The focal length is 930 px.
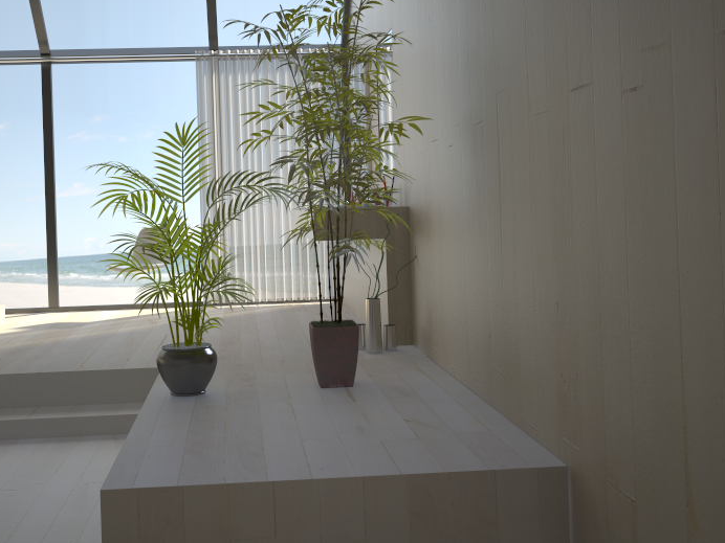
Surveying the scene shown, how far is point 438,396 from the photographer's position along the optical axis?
3.83 m

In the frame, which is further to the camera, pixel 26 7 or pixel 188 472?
pixel 26 7

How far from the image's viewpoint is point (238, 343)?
545cm

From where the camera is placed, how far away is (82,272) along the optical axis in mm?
17330

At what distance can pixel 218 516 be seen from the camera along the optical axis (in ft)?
8.77

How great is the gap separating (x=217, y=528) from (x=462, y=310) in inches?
66.5

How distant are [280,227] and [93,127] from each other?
10.9 metres

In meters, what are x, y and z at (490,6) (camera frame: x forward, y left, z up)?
(3.36, -0.47, 0.97)

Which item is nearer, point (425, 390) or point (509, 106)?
point (509, 106)

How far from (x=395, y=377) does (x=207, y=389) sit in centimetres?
85

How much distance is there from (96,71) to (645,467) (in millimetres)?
16530

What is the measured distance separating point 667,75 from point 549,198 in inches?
33.0

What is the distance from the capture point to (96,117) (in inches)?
679

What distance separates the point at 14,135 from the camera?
54.9 feet

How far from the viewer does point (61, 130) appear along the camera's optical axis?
17.1 meters

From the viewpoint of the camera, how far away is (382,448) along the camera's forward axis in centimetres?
303

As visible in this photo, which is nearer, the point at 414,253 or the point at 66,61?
the point at 414,253

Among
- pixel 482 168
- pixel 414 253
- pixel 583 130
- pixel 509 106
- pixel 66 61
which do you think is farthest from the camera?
pixel 66 61

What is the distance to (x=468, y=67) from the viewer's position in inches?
146

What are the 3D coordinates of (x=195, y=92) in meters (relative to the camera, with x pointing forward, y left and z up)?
(17.55, 3.22, 3.45)

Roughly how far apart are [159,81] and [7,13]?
3038mm

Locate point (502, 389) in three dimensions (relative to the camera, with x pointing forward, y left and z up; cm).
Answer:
(347, -51, -43)

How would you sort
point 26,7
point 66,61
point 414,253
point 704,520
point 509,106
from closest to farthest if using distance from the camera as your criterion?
point 704,520 < point 509,106 < point 414,253 < point 66,61 < point 26,7
